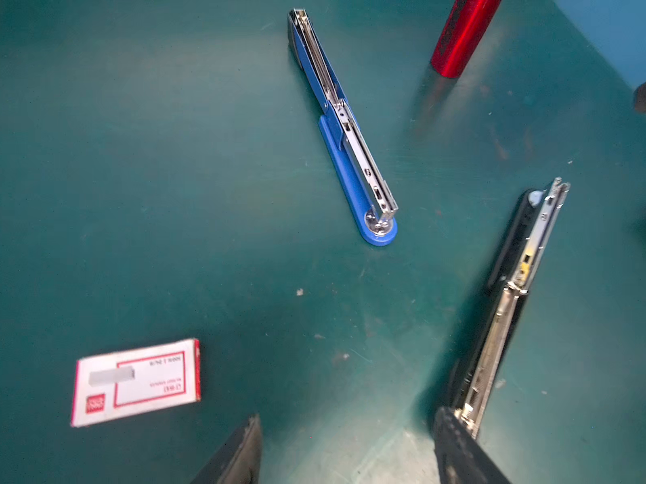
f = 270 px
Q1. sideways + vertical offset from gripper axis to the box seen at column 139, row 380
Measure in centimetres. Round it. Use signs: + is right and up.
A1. (-13, -6)

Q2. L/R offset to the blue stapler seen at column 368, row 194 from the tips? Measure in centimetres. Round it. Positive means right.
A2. 2

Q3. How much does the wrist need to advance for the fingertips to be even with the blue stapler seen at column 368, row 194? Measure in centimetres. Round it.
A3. 18

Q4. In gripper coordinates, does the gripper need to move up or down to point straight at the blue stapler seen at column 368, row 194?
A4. up

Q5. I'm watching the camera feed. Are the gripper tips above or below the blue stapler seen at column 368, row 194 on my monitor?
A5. below

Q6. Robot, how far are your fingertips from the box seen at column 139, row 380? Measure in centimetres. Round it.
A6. 16

